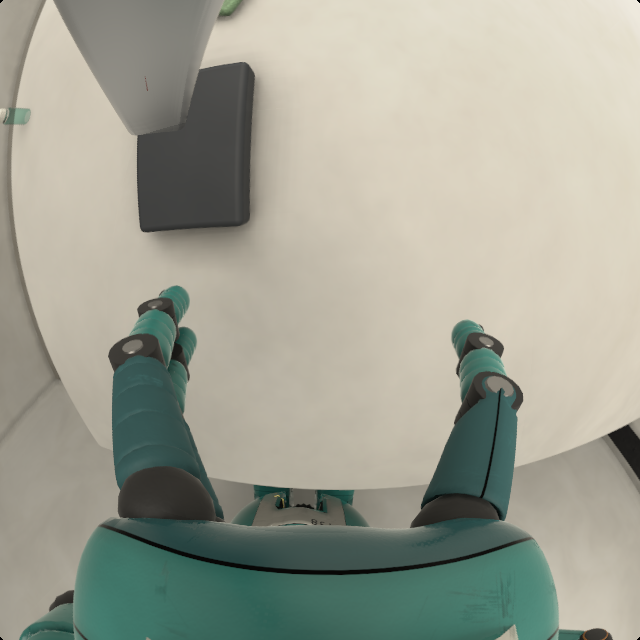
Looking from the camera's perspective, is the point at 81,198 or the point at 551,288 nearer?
the point at 81,198

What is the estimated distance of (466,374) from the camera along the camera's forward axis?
0.092 metres

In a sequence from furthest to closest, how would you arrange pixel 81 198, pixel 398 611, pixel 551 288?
pixel 551 288, pixel 81 198, pixel 398 611

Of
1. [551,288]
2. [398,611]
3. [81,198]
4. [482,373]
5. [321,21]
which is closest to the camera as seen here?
[398,611]

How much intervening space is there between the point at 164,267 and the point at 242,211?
0.363ft

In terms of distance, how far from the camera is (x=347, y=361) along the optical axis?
0.925 ft

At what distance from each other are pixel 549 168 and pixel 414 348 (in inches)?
9.95

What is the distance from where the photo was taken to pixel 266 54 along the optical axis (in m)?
0.149

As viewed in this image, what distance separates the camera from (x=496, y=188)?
19.7 cm

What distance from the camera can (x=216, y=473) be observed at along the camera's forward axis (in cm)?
39.6

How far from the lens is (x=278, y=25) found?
13.3 centimetres

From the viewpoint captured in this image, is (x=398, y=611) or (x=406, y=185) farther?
(x=406, y=185)

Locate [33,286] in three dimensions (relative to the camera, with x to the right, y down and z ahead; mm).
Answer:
(-432, -51, 242)

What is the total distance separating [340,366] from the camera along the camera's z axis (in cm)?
28.5

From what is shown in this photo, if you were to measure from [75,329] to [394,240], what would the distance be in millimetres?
421

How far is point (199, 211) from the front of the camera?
0.186 metres

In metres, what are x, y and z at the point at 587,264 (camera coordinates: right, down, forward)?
(0.341, -0.071, 0.220)

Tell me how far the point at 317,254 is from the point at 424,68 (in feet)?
0.667

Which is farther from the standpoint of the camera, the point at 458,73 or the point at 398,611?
the point at 458,73

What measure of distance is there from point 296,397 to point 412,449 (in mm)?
199

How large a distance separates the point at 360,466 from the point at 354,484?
0.195ft

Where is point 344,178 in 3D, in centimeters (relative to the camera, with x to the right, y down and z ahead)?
(2.0, -11.7, 20.2)

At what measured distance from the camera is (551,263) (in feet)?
0.737
